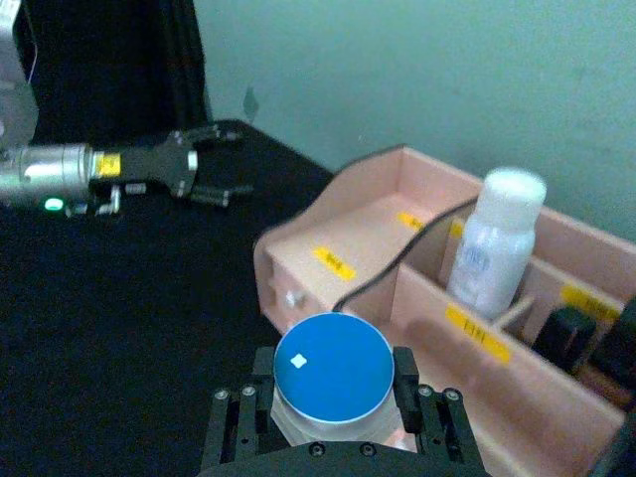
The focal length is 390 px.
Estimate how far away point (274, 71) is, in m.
0.710
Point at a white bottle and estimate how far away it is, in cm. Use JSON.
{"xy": [498, 240], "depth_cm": 23.8}
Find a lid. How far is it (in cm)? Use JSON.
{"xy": [332, 360], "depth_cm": 15.4}
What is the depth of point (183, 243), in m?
0.500
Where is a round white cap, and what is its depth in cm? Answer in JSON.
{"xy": [513, 193], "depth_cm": 22.4}
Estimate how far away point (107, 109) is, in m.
0.876
